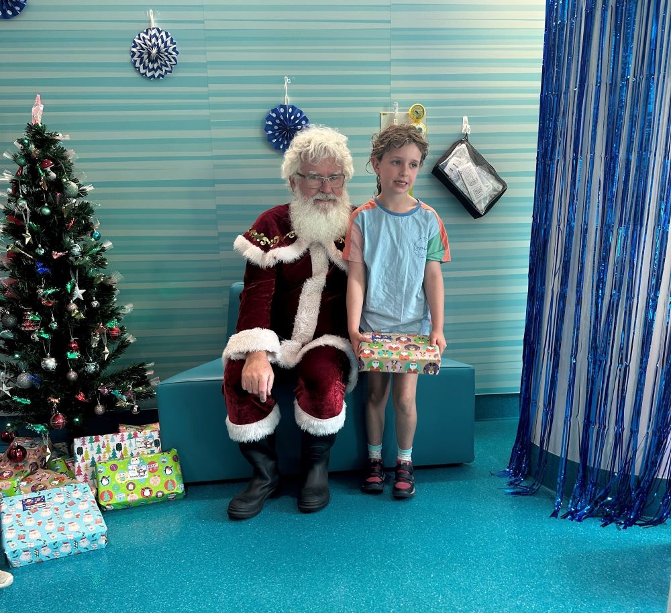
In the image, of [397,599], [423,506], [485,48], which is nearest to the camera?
[397,599]

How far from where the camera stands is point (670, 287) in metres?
1.95

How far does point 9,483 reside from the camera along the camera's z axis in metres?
2.38

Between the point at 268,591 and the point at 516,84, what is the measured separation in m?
2.67

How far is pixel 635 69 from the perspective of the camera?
192 cm

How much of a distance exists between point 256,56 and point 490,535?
2.42 m

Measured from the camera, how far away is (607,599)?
1675 mm

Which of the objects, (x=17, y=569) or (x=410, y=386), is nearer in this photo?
(x=17, y=569)

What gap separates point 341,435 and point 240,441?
471 mm

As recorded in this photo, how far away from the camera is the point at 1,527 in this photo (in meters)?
2.00

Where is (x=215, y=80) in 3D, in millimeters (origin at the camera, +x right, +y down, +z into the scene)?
(-600, -1130, 2836)

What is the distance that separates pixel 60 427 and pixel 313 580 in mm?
1377

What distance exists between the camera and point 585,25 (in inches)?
80.4

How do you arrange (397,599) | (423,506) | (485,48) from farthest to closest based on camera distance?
1. (485,48)
2. (423,506)
3. (397,599)

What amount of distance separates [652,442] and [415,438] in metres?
0.92

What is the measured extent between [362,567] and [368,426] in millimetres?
662

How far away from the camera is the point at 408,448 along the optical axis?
238 centimetres

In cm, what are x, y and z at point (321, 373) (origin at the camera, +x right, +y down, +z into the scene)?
(-6, 26, 220)

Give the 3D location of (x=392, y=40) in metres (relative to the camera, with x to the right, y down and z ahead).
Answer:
(0.29, -1.35, 2.88)

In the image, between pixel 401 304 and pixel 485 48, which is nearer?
pixel 401 304

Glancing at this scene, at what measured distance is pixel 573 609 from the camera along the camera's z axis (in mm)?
1636

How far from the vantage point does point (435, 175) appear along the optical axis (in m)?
2.98

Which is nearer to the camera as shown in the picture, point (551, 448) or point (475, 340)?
point (551, 448)
